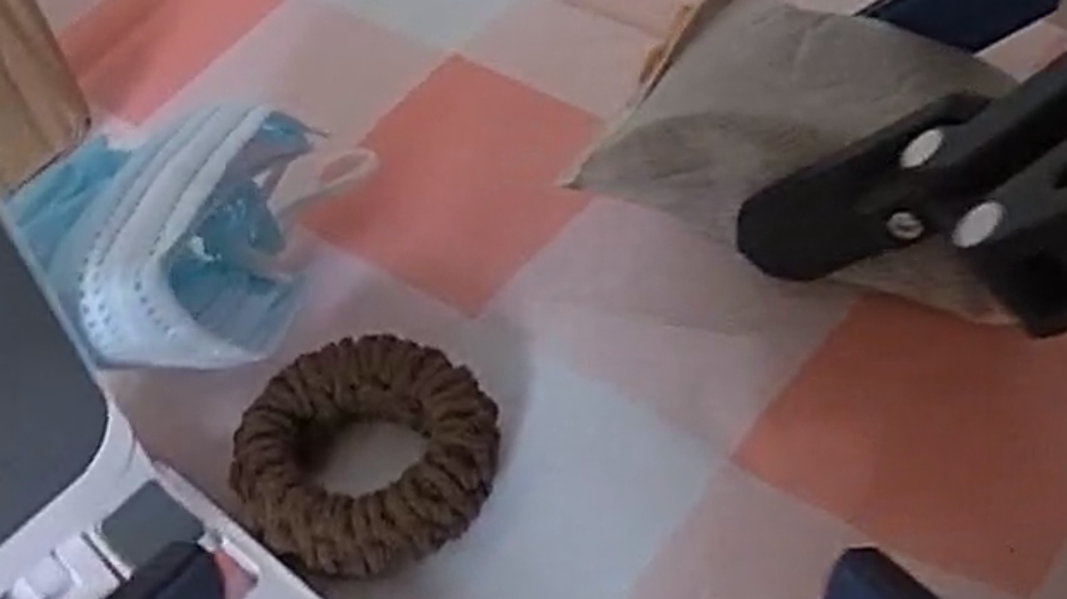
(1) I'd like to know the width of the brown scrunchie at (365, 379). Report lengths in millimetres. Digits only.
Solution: 45
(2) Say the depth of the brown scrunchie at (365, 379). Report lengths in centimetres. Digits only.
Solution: 22.4
